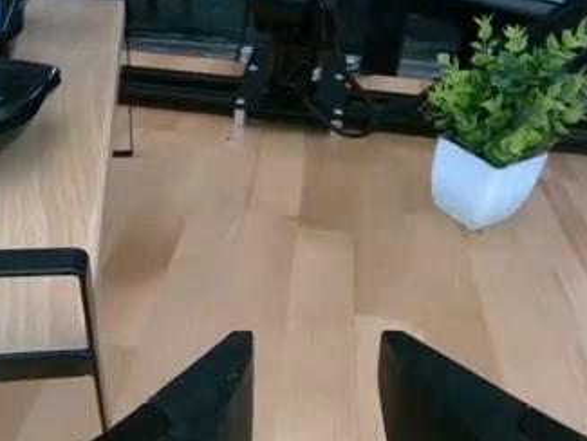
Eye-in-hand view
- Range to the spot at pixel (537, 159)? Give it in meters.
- Approximately 0.491 m
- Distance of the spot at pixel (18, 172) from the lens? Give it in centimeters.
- Approximately 25.2 cm
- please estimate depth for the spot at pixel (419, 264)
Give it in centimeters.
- Approximately 47.5 cm
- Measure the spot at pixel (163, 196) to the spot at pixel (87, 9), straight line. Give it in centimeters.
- Approximately 16.3 cm
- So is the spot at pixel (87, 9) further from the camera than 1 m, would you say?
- No
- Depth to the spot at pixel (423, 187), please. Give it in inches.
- Approximately 22.9 in
